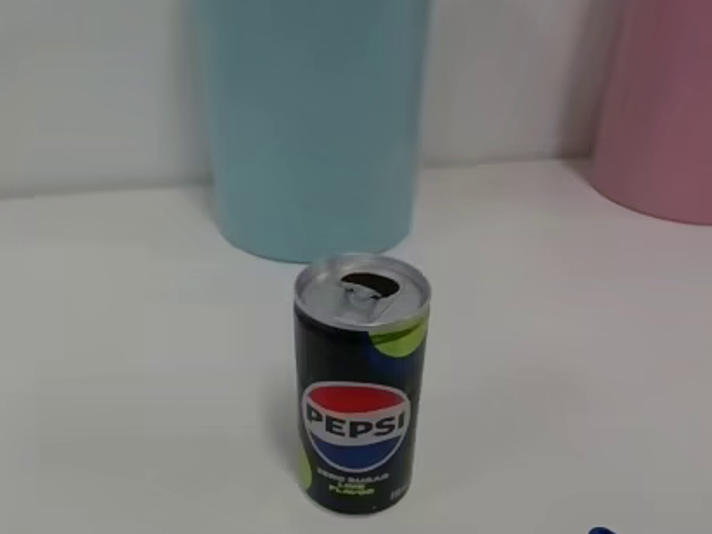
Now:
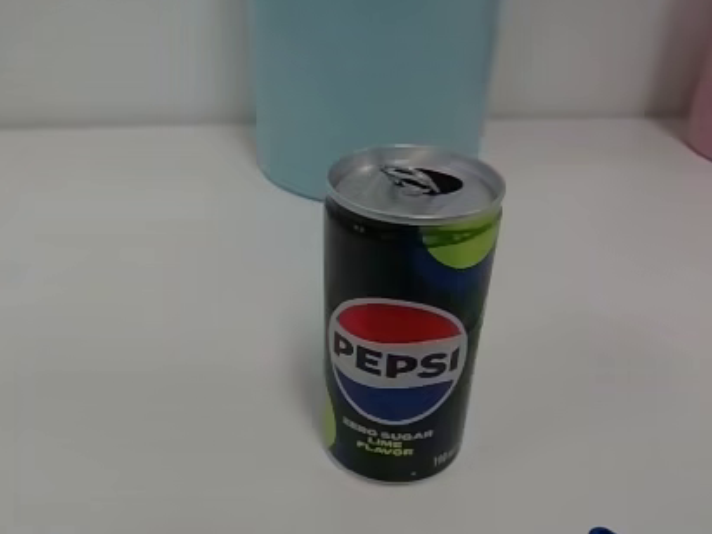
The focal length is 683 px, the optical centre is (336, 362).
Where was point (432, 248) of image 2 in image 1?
[378, 345]
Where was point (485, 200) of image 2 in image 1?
[417, 302]
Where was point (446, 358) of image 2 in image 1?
[394, 420]
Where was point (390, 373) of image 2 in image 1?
[352, 435]
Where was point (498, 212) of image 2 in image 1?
[427, 311]
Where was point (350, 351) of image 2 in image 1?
[320, 419]
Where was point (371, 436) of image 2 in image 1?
[340, 481]
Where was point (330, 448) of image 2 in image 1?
[306, 489]
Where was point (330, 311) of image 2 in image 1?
[302, 389]
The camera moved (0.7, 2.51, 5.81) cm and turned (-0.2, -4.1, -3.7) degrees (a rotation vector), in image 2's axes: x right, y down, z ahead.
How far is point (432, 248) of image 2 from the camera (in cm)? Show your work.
Same point in image 1: (378, 345)
Lens distortion: small
With the camera's turn undone = (378, 345) rotated by (0.2, 4.1, 3.7) degrees = (428, 347)
Parallax in y = 347 − 248 = 99 px
Pixels from centre = 347 − 362 = -15 px
Depth = (focal length × move down − pixels from centre × move ahead) ÷ parallax = (683 × 2.51 − (-15) × 5.81) ÷ 99 = (1714.33 − (-87.15)) ÷ 99 = 1801.48 ÷ 99 = 18.2 cm
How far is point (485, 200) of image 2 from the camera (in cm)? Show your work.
Same point in image 1: (417, 302)
Lens distortion: small
With the camera's turn undone = (417, 302) rotated by (0.2, 4.1, 3.7) degrees = (471, 306)
Parallax in y = 306 − 200 = 106 px
Pixels from centre = 306 − 362 = -56 px
Depth = (focal length × move down − pixels from centre × move ahead) ÷ parallax = (683 × 2.51 − (-56) × 5.81) ÷ 106 = (1714.33 − (-325.36)) ÷ 106 = 2039.69 ÷ 106 = 19.2 cm
